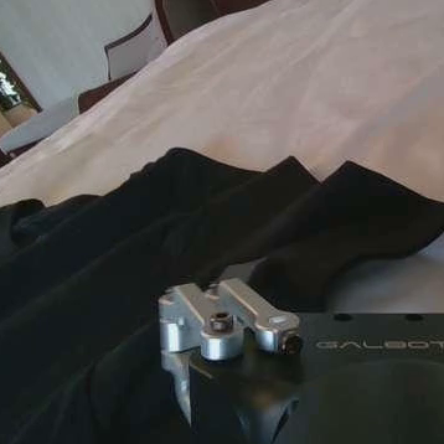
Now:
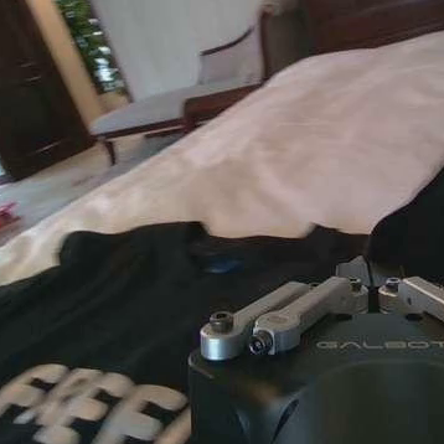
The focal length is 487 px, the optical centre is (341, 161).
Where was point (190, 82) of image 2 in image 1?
[98, 81]
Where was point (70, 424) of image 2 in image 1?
out of view
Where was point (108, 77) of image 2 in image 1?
[11, 91]
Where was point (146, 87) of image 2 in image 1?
[52, 93]
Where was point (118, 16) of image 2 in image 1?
[4, 24]
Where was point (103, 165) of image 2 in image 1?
hidden
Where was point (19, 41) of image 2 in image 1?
out of view
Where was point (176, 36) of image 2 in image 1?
[74, 33]
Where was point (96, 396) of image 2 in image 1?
out of view
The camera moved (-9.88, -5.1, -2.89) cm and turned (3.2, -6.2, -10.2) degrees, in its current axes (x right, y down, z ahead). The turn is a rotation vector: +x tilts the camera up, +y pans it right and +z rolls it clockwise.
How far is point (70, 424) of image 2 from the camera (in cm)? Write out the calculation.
Same point in image 1: out of view, so can't triangulate
Depth ~ 30.2 cm
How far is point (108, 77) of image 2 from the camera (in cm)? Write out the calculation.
Same point in image 1: (11, 91)
Lens distortion: too large to triangulate
Depth ~ 505.4 cm
